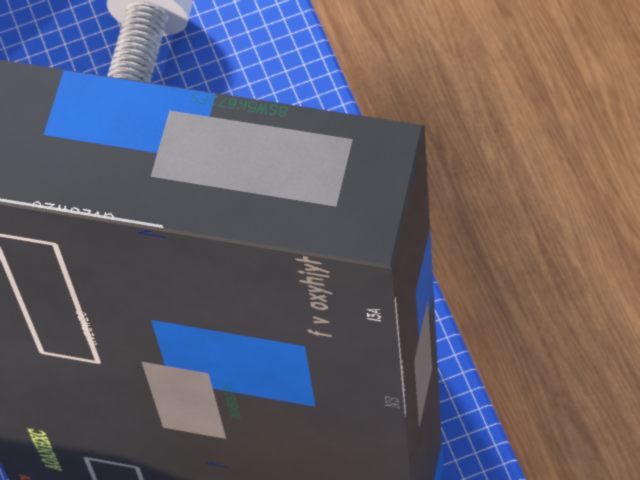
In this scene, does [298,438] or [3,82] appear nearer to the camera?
[3,82]

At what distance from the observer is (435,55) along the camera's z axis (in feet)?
6.299

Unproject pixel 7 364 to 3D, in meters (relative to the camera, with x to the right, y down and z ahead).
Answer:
(-0.112, 0.045, 0.830)

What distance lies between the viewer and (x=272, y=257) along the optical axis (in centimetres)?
70.4

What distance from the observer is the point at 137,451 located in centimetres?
88.1

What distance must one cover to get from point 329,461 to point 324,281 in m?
0.151

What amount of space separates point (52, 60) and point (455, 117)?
33.37 inches

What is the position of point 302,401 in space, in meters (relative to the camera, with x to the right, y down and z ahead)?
(-0.006, 0.056, 0.801)

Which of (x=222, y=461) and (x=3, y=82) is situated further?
(x=222, y=461)

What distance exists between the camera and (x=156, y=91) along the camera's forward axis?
0.727 m

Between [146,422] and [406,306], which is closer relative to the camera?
[406,306]

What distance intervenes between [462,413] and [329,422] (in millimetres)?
179

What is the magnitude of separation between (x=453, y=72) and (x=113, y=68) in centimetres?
89.5

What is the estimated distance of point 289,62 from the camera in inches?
42.04

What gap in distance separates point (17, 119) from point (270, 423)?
0.163 m

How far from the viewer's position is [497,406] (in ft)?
5.811

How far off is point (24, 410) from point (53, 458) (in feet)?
0.152

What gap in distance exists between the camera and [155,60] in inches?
41.59

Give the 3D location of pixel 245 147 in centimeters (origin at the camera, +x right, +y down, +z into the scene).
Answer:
(-2.3, -2.9, 71.5)

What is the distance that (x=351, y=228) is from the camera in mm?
700

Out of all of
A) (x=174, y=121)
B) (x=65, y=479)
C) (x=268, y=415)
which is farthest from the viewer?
(x=65, y=479)

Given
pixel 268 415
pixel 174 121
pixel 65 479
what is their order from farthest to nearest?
pixel 65 479
pixel 268 415
pixel 174 121

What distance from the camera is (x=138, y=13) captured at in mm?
1053
